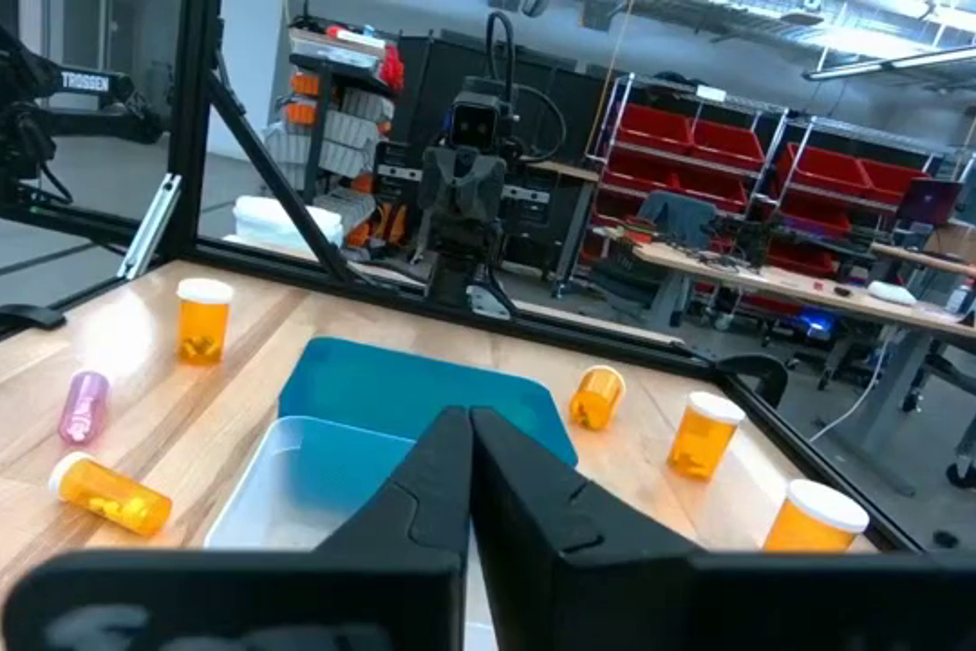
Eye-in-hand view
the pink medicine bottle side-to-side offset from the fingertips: Left: 9 inches.
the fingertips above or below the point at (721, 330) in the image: Below.
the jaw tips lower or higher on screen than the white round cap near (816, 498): Higher.
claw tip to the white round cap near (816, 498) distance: 15 inches.
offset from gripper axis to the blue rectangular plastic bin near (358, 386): Left: 2 inches, then down: 6 inches.
